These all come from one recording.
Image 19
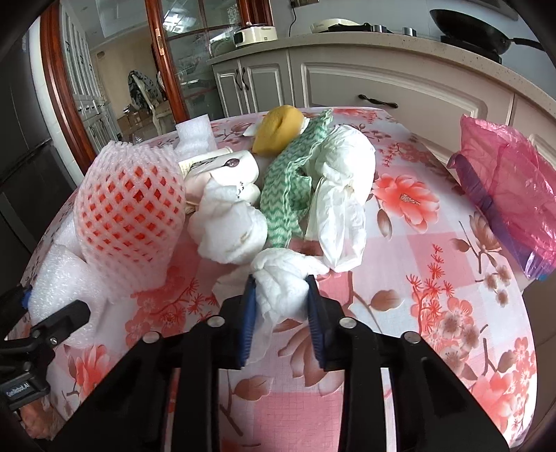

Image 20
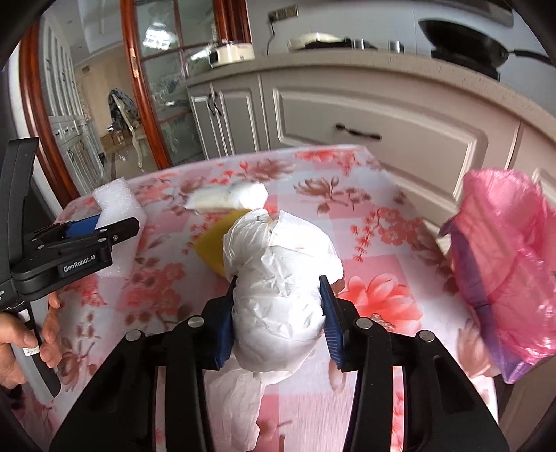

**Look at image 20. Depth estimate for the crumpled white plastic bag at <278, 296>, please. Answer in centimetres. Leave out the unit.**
9.5

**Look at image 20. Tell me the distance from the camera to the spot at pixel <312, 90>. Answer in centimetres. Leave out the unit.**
49.2

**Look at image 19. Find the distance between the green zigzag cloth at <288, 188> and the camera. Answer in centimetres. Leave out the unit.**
14.2

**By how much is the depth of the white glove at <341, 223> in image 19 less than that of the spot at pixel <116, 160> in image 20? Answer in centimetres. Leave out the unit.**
281.7

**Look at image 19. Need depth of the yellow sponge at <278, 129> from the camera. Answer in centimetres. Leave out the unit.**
23.2

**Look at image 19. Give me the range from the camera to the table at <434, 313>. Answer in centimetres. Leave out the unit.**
11.0

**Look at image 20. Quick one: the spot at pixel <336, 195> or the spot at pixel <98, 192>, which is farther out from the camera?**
spot at pixel <336, 195>

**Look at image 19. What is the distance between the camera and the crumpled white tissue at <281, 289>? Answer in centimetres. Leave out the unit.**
10.4

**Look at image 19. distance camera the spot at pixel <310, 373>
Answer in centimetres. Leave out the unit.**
10.3

